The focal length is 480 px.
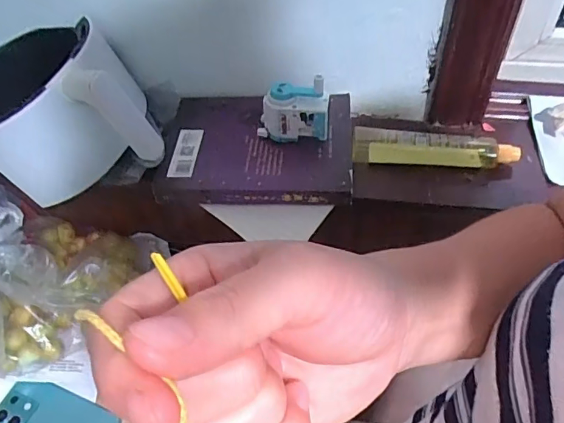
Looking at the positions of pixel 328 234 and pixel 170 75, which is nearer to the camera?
pixel 328 234

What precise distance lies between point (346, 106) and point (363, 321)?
0.531 m

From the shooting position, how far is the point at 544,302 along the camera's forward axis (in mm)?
218

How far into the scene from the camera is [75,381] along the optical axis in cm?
63.5

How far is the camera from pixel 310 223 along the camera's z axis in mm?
584

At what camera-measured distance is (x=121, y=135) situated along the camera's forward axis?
561mm

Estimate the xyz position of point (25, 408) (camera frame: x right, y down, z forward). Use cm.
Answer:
(-33.5, 25.7, 62.6)

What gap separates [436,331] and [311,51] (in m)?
0.506

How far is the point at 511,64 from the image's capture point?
68.3 centimetres

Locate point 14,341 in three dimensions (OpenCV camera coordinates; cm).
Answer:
(-35.1, 17.0, 62.9)

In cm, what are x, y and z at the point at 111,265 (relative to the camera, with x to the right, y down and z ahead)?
(-22.4, 7.1, 62.9)

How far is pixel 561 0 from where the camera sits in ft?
2.045

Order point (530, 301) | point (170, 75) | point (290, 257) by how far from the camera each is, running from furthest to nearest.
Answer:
point (170, 75), point (530, 301), point (290, 257)

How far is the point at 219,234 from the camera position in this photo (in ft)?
1.969

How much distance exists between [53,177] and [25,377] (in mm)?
274

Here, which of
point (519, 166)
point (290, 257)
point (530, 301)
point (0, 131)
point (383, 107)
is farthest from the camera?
point (383, 107)

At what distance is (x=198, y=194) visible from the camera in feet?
1.887

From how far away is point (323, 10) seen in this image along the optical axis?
1.800 feet

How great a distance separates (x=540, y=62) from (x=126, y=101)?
1.863 ft

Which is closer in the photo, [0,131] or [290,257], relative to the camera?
[290,257]

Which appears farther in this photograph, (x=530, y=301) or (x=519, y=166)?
(x=519, y=166)

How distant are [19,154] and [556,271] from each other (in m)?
0.542

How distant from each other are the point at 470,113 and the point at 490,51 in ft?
0.331
